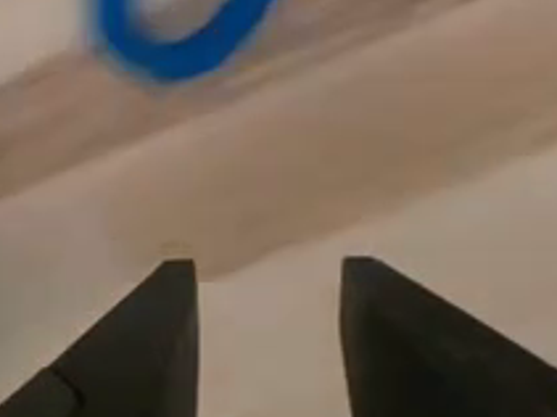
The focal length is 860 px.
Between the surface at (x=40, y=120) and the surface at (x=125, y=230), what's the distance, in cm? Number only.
3.8

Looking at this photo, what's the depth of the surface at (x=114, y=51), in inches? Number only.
8.4

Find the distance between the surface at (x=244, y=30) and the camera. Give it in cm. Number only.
21.3

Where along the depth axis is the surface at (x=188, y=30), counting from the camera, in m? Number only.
0.213

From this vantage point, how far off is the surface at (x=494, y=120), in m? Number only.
0.224

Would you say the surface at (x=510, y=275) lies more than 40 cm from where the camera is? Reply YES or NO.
NO

